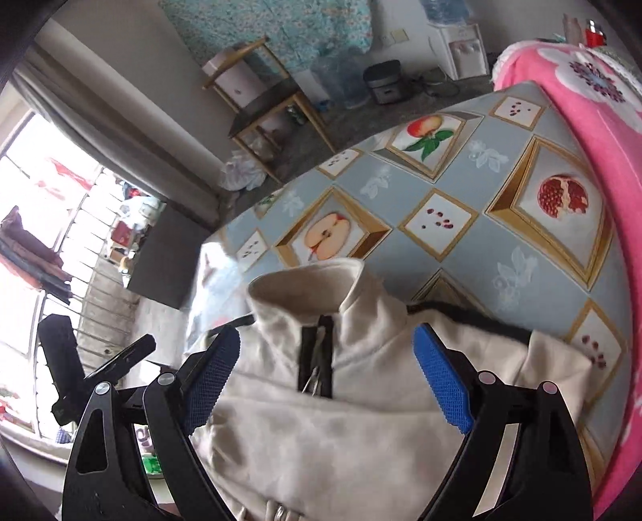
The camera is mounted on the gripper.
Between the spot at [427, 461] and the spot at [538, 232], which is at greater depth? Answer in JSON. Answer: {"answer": "spot at [538, 232]"}
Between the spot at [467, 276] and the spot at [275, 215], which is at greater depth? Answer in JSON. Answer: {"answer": "spot at [275, 215]"}
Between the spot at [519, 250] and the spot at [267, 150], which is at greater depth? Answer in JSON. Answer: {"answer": "spot at [267, 150]"}
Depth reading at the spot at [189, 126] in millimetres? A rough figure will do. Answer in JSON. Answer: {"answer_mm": 1117}
